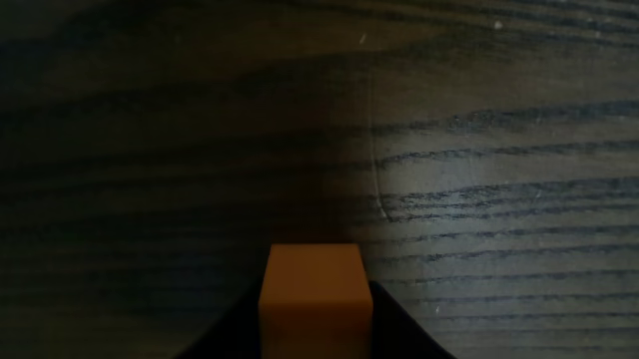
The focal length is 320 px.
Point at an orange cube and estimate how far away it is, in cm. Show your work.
Position in the image: (316, 300)
Opposite edges: (260, 301), (371, 301)
Size in pixels = 371 - 260 = 111 px
Real size ≈ 2.5 cm
Distance = focal length × real size / size in pixels = 320 × 2.5 / 111 = 7.2 cm
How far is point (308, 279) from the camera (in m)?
0.080
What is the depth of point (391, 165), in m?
0.090
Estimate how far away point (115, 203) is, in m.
0.092
